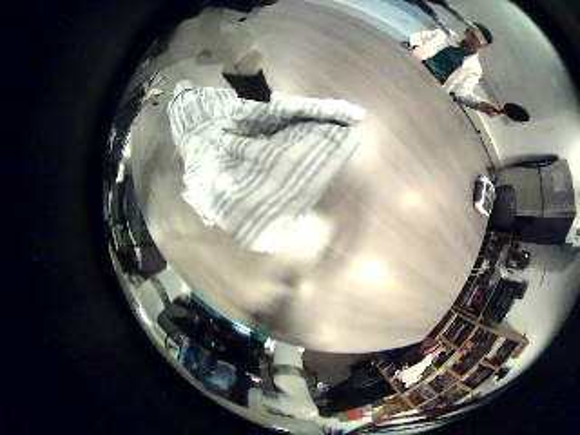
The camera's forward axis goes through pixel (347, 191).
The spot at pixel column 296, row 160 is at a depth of eight inches.
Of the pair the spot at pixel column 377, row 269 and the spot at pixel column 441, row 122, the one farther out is the spot at pixel column 441, row 122.
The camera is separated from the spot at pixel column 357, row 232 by twelve inches.
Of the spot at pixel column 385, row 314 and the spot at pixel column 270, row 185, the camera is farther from the spot at pixel column 385, row 314.
